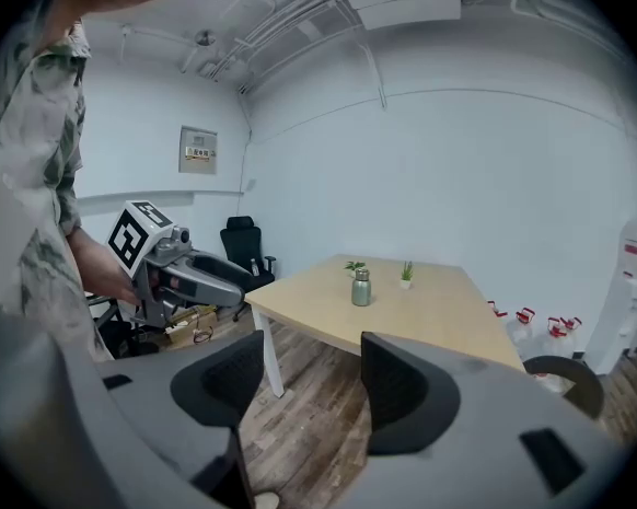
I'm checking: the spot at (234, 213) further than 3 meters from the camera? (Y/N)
N
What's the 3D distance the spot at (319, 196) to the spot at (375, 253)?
Looks like 0.80 meters.
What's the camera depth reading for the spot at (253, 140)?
Roughly 2.00 meters.
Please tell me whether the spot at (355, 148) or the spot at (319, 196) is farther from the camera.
The farther one is the spot at (319, 196).
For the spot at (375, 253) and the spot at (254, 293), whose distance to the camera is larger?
The spot at (375, 253) is deeper.
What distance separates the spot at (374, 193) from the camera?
Its depth is about 1.35 meters.
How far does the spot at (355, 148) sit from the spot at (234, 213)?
That's roughly 1.72 meters.
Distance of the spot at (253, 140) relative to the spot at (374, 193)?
approx 1.90 meters
